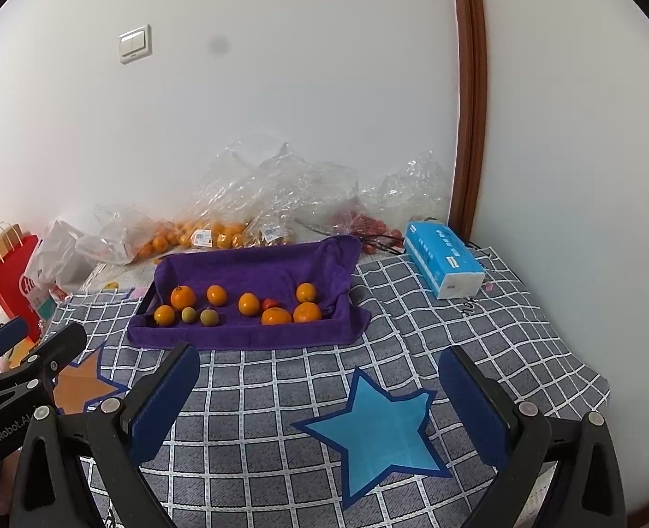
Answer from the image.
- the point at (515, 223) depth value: 52 cm.
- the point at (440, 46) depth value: 49 cm.
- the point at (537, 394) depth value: 26 cm.
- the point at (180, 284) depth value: 49 cm.
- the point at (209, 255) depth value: 52 cm.
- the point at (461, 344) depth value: 35 cm.
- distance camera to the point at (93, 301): 43 cm.
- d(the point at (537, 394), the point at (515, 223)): 39 cm.
